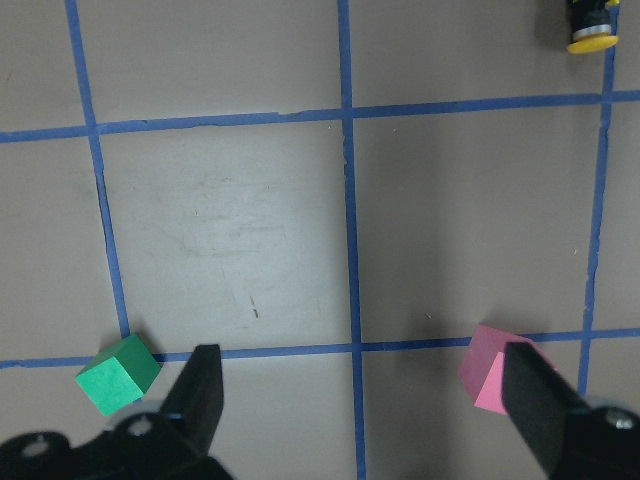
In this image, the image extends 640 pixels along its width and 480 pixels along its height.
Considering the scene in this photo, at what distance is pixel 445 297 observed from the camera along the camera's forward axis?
1.555 feet

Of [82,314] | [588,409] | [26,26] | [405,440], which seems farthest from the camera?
[405,440]

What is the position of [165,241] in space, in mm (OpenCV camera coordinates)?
(-160, 3, 460)

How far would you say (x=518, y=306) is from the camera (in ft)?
1.561

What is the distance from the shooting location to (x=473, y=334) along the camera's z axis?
483 millimetres

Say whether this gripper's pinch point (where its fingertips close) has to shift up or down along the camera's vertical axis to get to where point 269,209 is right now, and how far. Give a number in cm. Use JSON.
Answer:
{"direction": "up", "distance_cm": 6.7}

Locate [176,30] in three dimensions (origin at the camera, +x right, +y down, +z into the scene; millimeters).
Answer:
(-135, -185, 414)

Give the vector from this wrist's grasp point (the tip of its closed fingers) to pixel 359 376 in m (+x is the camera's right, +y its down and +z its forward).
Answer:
(0.022, 0.107, 0.336)

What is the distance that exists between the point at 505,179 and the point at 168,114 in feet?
1.056

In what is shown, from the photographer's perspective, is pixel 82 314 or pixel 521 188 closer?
pixel 521 188

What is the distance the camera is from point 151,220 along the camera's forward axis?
455 mm

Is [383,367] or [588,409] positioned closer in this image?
[588,409]

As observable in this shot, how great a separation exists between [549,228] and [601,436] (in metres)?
0.400

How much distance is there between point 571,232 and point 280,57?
32.4 cm

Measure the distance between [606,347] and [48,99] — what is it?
602mm

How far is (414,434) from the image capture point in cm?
51.2

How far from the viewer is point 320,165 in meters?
0.442

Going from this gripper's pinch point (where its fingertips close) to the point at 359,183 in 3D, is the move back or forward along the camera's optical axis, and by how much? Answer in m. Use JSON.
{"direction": "forward", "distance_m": 0.287}

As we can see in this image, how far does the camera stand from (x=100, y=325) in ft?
1.580

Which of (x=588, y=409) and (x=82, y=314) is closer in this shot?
(x=588, y=409)

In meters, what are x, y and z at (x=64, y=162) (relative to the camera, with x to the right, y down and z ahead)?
(-0.250, -0.072, 0.442)

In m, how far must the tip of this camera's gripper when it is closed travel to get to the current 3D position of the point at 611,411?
0.077

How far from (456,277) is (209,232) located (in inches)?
9.81

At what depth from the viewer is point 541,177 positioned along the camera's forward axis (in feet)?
1.459

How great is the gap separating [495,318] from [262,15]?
0.367 m

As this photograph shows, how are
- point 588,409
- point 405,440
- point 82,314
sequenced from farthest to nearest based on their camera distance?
point 405,440
point 82,314
point 588,409

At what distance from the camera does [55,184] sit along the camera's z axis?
0.447 meters
